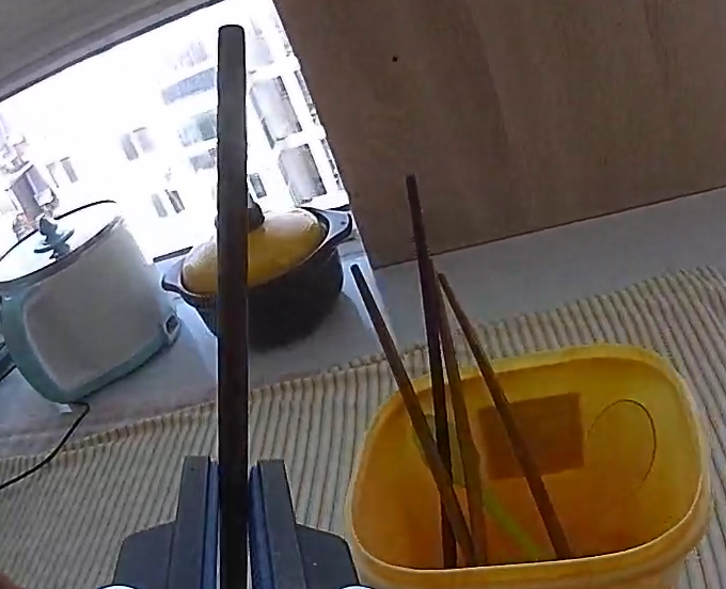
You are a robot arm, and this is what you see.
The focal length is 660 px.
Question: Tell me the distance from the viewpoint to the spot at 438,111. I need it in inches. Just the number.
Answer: 24.1

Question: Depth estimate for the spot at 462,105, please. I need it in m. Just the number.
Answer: 0.609

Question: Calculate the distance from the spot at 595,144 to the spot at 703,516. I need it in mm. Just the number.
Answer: 485

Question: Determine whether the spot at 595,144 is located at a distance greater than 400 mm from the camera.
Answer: yes

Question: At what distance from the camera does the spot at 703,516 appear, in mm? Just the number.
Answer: 200

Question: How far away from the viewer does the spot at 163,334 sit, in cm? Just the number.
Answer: 68.6

